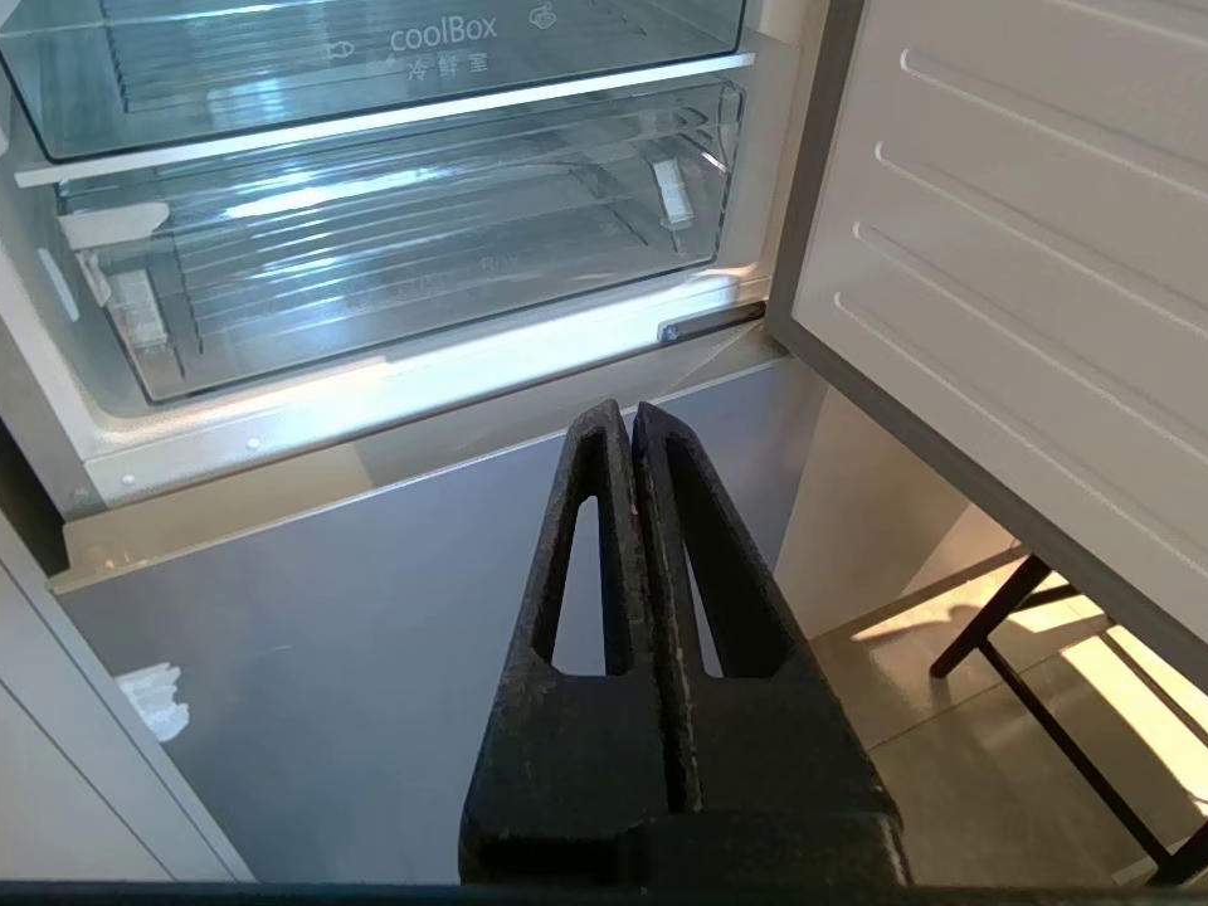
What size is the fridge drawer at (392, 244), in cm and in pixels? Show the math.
Actual size ≈ 44.1 cm
Edges: (96, 294), (728, 189)
Size in the image = √((728 - 96)² + (294 - 189)²) = 641 px
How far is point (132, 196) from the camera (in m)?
0.44
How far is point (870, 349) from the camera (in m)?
0.54
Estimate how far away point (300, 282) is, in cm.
52.0
